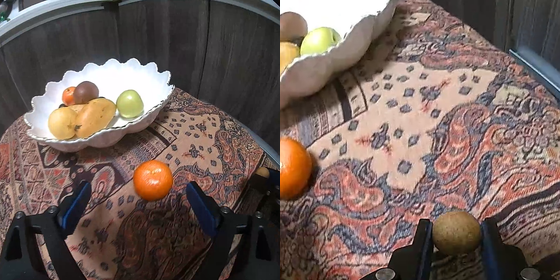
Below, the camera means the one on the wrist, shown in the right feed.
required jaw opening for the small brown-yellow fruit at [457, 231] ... 2.1 cm
